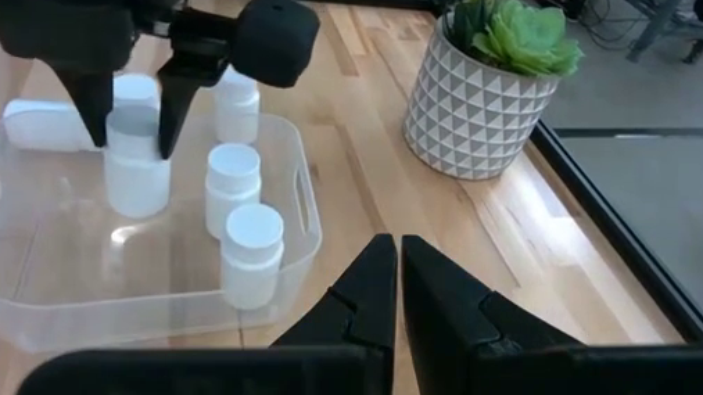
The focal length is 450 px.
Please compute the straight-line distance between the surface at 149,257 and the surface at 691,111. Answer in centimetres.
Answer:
around 326.0 centimeters
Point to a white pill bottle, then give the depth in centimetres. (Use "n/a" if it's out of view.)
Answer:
139,175, 29.3 centimeters
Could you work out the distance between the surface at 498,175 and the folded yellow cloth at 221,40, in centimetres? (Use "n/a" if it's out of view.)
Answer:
n/a
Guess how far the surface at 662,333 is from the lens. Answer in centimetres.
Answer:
around 38.1 centimeters
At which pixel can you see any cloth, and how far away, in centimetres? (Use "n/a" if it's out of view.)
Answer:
n/a
